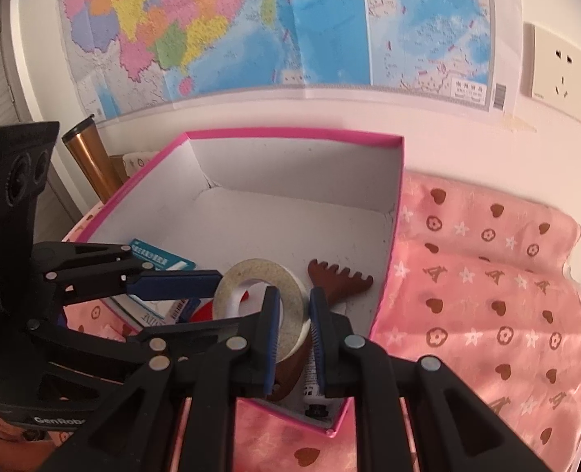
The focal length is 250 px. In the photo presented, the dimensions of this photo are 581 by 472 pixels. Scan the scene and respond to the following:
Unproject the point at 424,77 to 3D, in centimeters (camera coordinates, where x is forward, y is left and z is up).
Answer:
(18.8, -13.4, 15.9)

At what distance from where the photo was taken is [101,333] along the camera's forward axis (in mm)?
234

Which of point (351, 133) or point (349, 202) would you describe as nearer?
point (351, 133)

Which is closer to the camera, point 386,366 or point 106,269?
point 386,366

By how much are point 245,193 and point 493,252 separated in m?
0.352

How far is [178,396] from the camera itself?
63mm

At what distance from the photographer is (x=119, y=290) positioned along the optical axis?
0.121 meters

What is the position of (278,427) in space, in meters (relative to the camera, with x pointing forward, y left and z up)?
(0.159, 0.010, -0.154)

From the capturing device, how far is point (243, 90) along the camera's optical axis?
0.949ft

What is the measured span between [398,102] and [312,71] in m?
0.101

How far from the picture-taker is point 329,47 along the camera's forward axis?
0.208 metres

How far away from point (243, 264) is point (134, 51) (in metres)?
0.452

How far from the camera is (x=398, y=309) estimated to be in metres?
0.214

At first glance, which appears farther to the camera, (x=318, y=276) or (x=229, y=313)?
(x=318, y=276)

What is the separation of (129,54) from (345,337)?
533mm

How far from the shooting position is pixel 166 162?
11.94 inches

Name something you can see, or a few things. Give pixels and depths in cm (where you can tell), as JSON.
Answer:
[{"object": "white tube", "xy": [314, 380]}, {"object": "pink patterned cloth", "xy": [487, 302], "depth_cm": 19.2}, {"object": "pink-rimmed cardboard box", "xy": [393, 203]}, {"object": "teal medicine box", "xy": [160, 259], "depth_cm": 23.9}, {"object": "white tape roll", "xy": [289, 286], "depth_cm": 12.6}, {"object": "copper tumbler", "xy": [91, 155], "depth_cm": 37.5}]

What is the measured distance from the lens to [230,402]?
2.25 inches
